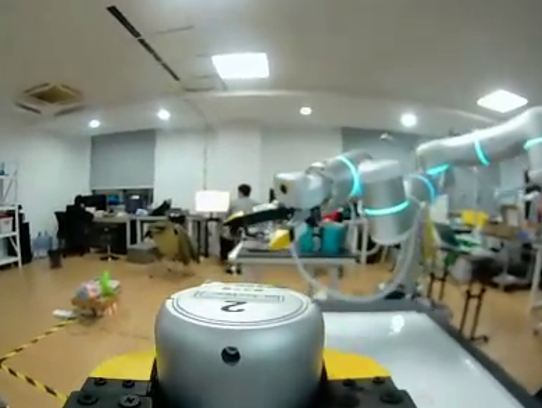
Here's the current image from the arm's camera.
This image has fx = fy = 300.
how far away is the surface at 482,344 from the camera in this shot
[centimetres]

171.8 centimetres

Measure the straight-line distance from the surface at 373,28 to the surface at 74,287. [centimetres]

423.9 centimetres

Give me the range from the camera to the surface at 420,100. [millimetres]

3800 millimetres

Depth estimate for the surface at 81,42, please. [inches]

83.3 inches

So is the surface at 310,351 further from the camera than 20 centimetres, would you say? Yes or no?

No

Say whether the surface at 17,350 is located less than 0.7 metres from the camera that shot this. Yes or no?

No

